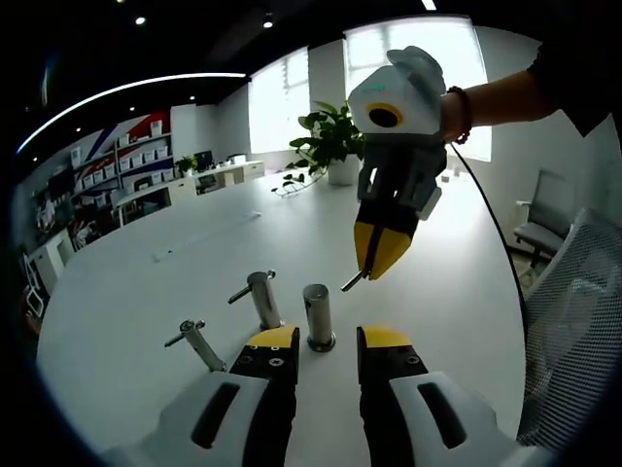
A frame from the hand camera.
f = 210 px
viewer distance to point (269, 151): 370.5 centimetres
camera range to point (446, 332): 16.8 centimetres
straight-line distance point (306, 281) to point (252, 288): 11.2 centimetres
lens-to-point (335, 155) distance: 69.7 centimetres
